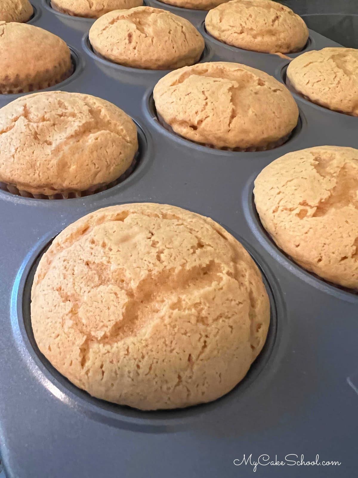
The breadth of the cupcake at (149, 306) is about 0.071 m.
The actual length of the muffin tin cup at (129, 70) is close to 0.066 m.
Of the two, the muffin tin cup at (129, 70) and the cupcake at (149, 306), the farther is the muffin tin cup.
